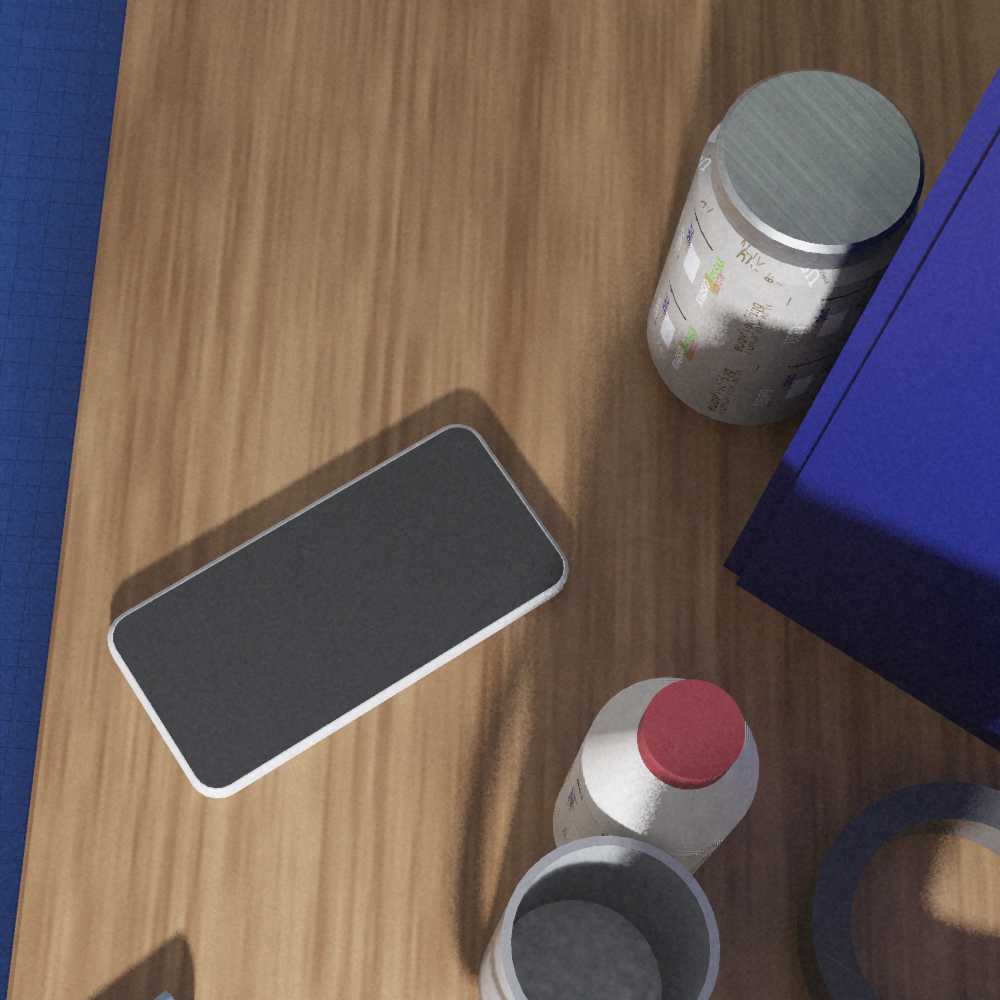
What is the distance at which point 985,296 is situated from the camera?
0.519 m

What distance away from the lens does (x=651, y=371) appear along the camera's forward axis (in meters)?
0.789

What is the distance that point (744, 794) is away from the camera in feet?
2.068

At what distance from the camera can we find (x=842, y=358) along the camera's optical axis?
592 mm

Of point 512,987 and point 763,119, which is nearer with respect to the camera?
point 512,987

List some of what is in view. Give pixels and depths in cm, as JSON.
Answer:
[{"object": "phone", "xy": [336, 609], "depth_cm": 73.7}, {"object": "bottle", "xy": [662, 770], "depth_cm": 59.8}]

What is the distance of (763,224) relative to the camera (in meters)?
0.655

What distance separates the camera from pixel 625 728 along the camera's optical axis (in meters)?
0.623

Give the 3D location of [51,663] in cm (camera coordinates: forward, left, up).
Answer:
(73.0, 15.9, -5.8)

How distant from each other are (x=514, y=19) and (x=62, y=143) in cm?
87.9

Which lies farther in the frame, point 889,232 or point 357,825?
point 357,825

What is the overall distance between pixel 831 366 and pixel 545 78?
178 millimetres

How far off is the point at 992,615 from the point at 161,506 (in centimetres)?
29.8

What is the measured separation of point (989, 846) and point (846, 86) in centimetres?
27.0

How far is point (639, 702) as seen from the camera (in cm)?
62.9

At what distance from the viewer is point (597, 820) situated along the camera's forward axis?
0.642m

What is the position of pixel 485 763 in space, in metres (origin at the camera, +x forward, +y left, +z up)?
(0.730, 0.005, -0.093)

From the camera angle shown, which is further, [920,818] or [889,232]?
[920,818]
